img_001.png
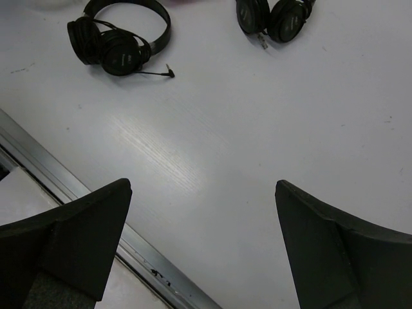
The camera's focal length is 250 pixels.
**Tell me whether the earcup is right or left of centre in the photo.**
left

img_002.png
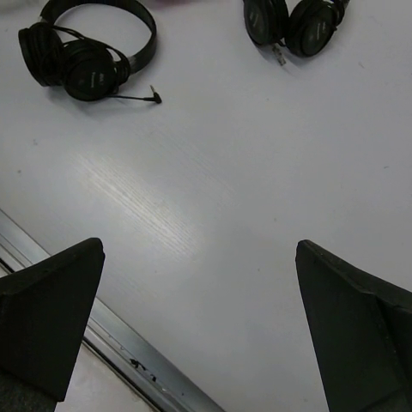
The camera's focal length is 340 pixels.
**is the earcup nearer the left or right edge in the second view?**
left

